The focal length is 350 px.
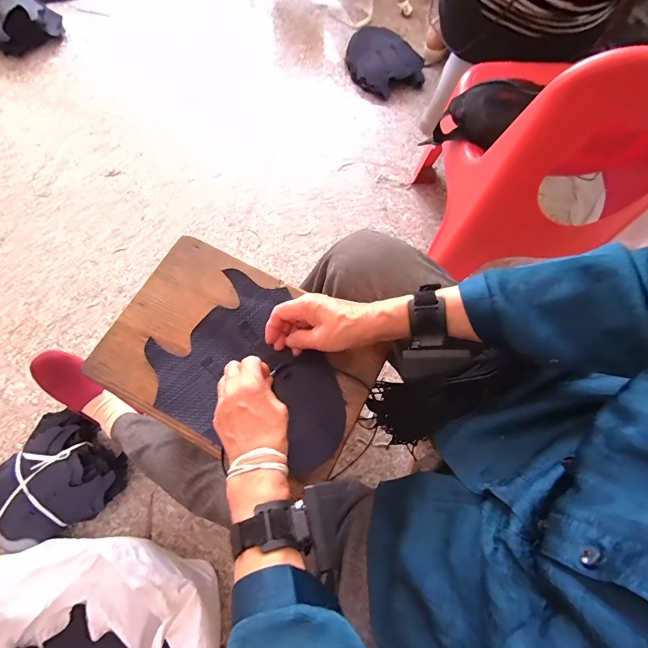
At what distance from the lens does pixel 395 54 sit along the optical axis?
1173 mm

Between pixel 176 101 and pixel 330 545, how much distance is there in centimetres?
133.7

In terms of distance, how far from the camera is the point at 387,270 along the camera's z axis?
42.5 cm

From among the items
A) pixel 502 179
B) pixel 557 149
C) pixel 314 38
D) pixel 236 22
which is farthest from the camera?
pixel 236 22

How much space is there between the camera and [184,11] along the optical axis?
133.4 centimetres

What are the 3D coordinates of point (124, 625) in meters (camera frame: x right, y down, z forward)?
(-0.277, 0.418, 0.489)

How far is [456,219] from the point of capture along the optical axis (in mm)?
742

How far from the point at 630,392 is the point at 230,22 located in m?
1.82

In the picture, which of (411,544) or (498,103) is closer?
(411,544)

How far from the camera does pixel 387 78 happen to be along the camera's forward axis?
1106mm

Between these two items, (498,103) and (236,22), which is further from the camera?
(236,22)

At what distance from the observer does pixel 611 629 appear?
0.17m

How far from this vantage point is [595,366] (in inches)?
11.70

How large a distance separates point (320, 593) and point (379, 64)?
4.533ft

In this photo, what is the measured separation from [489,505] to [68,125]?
1428mm

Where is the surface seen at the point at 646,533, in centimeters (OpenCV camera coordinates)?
(16.8, 10.9, 18.4)

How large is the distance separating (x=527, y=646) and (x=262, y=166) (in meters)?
1.10

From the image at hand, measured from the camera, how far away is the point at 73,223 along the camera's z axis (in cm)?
98.1

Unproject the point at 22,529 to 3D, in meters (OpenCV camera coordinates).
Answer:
(-0.579, 0.396, 0.679)

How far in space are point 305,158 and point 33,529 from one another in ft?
3.61

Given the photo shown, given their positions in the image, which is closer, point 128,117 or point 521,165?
point 521,165

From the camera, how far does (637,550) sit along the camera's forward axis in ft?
0.58

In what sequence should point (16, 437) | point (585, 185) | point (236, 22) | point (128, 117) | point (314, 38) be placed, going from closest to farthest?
point (16, 437) < point (585, 185) < point (128, 117) < point (314, 38) < point (236, 22)
